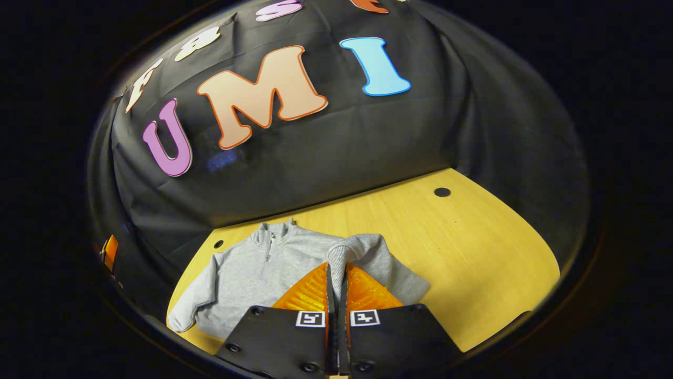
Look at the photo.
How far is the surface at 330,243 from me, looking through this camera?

37.7cm

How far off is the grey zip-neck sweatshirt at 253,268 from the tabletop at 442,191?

59.8cm

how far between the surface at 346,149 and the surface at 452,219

39.6cm

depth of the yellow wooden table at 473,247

25.2cm

